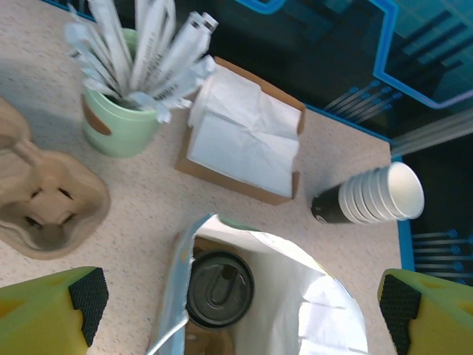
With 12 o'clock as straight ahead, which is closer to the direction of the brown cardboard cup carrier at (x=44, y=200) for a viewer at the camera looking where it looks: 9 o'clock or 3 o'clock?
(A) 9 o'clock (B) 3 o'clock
(A)
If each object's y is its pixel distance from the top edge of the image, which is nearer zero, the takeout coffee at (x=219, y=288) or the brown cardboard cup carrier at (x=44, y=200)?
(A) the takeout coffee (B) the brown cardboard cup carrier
(B)
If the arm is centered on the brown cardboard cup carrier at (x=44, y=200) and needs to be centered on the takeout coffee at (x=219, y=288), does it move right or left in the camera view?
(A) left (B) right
(B)
